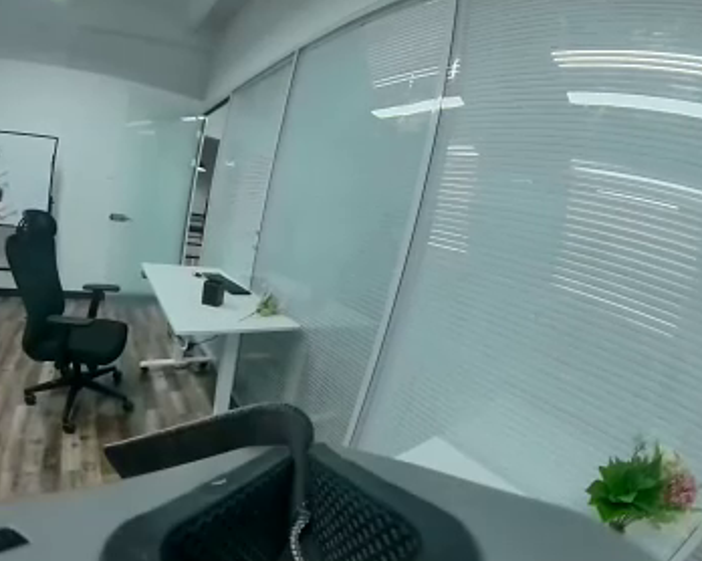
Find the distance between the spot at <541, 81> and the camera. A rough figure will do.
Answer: Around 78 cm.
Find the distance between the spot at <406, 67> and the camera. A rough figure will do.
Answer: Around 113 cm.
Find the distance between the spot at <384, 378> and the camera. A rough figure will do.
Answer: Around 113 cm.
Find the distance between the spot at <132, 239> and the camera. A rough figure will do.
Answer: Around 305 cm.
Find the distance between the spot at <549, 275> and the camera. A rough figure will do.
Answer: Around 77 cm.
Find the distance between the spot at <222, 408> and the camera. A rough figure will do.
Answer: Around 147 cm.
